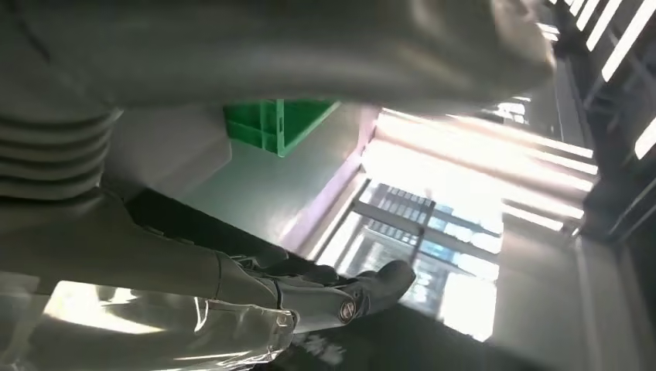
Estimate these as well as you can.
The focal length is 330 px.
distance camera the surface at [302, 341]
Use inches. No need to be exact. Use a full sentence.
Looking through the camera, the surface at [302, 341] is about 10 inches away.
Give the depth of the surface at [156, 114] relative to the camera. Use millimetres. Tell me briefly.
The depth of the surface at [156, 114] is 333 millimetres.
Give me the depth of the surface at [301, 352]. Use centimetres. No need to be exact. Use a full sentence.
Measured from the camera, the surface at [301, 352] is 24 centimetres away.
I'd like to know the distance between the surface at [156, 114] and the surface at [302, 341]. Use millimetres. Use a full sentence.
The vector from the surface at [156, 114] to the surface at [302, 341] has a length of 258 millimetres.
